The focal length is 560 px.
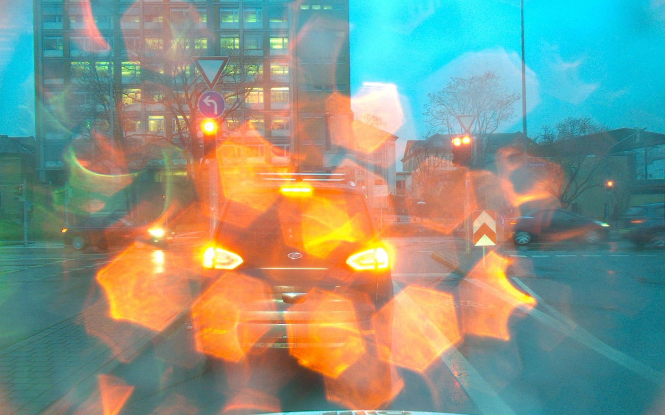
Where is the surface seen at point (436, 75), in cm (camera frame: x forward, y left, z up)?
(1551, -274, 340)

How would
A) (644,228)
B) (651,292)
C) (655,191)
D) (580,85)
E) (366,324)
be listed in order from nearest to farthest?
1. (366,324)
2. (651,292)
3. (580,85)
4. (644,228)
5. (655,191)

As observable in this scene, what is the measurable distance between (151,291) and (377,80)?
29.7 feet

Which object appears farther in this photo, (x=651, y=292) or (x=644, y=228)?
(x=644, y=228)

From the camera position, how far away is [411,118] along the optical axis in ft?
51.7

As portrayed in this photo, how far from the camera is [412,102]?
15706 millimetres

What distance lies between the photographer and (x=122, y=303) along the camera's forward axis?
7.95 m

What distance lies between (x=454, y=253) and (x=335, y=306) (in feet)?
27.3

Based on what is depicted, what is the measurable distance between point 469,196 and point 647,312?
16.5 ft

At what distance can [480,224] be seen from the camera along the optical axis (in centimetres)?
1246

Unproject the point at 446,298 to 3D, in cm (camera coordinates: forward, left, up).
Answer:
(1246, -242, -200)

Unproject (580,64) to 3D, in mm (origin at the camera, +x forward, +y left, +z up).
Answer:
(11726, -5082, 2786)

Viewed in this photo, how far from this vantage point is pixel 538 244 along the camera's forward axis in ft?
39.9

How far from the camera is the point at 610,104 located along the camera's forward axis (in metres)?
11.6

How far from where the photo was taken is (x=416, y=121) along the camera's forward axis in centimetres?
1576

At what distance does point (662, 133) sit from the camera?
70838 mm

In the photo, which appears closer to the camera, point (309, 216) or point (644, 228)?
point (309, 216)

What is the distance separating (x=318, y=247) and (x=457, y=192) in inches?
333

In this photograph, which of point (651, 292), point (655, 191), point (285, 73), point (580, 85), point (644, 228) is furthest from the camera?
point (655, 191)

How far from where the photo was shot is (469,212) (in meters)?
12.5

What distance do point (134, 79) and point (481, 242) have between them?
8.31m

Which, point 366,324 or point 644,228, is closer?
point 366,324

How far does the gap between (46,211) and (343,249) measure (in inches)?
2704
